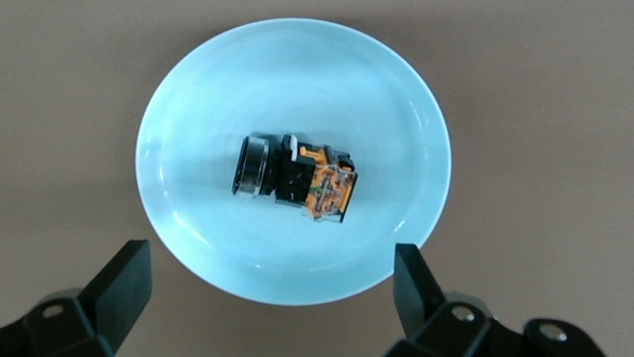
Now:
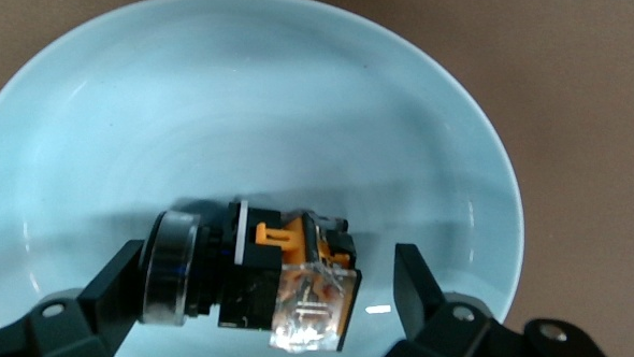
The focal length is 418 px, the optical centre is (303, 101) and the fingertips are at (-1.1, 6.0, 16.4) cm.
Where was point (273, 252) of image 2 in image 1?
[310, 160]
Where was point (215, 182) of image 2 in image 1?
[276, 125]
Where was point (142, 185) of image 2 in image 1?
[234, 125]
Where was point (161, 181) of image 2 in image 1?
[245, 123]
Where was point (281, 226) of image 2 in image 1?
[313, 150]
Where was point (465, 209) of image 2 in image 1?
[421, 150]
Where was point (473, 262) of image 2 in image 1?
[424, 176]
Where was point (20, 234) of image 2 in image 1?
[161, 149]
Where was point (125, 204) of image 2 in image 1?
[223, 135]
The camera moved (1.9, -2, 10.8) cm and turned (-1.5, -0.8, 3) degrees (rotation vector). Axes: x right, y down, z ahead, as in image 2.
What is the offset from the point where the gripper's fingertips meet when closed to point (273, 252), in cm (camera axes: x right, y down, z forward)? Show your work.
Same point in image 1: (310, 160)
Lens distortion: small
Corrected for the turn = (310, 160) rotated by (1.5, 0.8, -3) degrees = (319, 148)
Disparity in y = 148 − 252 = -104 px
Pixels from centre = 148 − 101 = 47 px
Depth = (focal length × move down − pixels from centre × move ahead) ÷ disparity = (418 × (-2) − 47 × 10.8) ÷ (-104) = (-836 − 507.6) ÷ (-104) = -1343.6 ÷ (-104) = 12.9 cm
Right of the camera = (x − centre x) × depth ÷ focal length = (273 − 303) × 12.9 ÷ 418 = -0.9 cm
Down from the camera = (y − centre y) × depth ÷ focal length = (252 − 101) × 12.9 ÷ 418 = 4.7 cm
Offset = (right, down, depth) − fingertips = (-0.9, 4.7, 12.9) − (-1.1, 6.0, 16.4) = (0.2, -1.3, -3.5) cm
Between the fingers? maybe
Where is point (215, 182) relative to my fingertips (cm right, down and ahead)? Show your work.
Same point in image 1: (276, 125)
Lens distortion: small
Corrected for the turn = (276, 125) rotated by (1.5, 0.8, -3) degrees = (283, 115)
Disparity in x = 283 − 215 = 68 px
Pixels from centre = 283 − 303 = -20 px
Depth = (focal length × move right − pixels from centre × move ahead) ÷ disparity = (418 × 1.9 − (-20) × 10.8) ÷ 68 = (794.2 − (-216)) ÷ 68 = 1010.2 ÷ 68 = 14.9 cm
Right of the camera = (x − centre x) × depth ÷ focal length = (215 − 303) × 14.9 ÷ 418 = -3.1 cm
Down from the camera = (y − centre y) × depth ÷ focal length = (182 − 101) × 14.9 ÷ 418 = 2.9 cm
Offset = (right, down, depth) − fingertips = (-3.1, 2.9, 14.9) − (-1.1, 6.0, 16.4) = (-2.0, -3.1, -1.5) cm
Between the fingers? no
